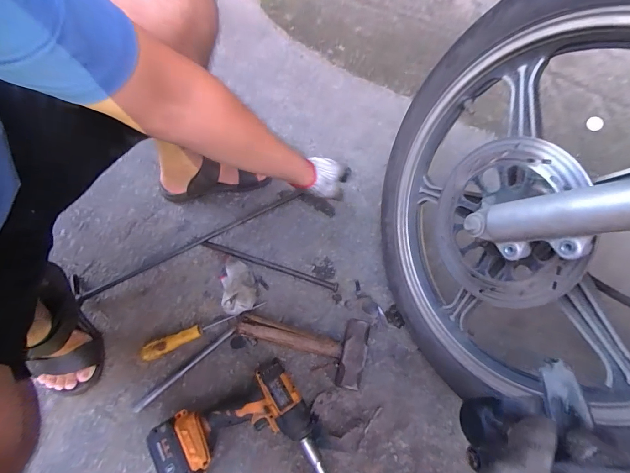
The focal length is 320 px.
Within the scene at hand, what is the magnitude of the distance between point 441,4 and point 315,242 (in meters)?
0.866

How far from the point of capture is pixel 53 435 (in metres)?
0.571

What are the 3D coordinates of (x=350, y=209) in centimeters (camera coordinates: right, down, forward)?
(8.6, -6.5, 77.3)

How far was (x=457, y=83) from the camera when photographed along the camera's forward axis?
1.615ft

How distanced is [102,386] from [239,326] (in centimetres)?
27.5

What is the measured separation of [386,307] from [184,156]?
524 mm

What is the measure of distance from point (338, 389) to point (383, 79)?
0.858m

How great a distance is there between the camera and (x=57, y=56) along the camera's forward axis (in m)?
0.219

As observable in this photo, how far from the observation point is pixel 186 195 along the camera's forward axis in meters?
0.766

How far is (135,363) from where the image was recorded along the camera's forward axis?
24.25 inches

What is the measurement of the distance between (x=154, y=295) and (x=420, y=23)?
3.514 ft

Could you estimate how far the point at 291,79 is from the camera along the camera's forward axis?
0.951 m

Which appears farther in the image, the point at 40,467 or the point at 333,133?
the point at 333,133

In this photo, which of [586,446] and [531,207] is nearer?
[586,446]

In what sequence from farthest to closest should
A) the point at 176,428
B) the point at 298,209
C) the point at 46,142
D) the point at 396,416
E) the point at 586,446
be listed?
1. the point at 298,209
2. the point at 396,416
3. the point at 176,428
4. the point at 46,142
5. the point at 586,446

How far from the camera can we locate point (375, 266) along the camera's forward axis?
2.327 ft

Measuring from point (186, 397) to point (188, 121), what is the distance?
500 millimetres

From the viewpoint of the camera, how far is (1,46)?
8.04 inches

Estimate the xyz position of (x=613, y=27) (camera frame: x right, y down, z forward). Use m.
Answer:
(0.305, -0.214, 0.326)

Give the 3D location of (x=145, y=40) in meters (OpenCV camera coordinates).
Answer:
(-0.152, -0.175, 0.286)

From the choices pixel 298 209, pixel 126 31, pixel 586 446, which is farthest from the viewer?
pixel 298 209

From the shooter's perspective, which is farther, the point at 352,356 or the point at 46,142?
the point at 352,356

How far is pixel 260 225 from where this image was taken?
74.3 cm
